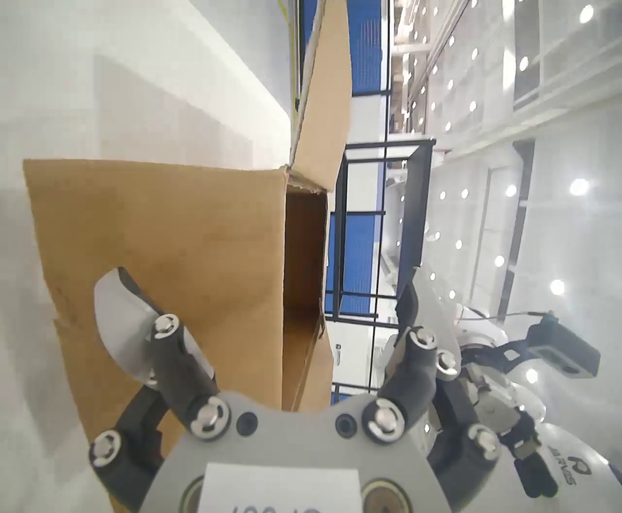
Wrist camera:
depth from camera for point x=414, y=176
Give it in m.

1.00

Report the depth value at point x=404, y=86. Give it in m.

5.04

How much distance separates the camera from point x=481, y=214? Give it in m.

5.09

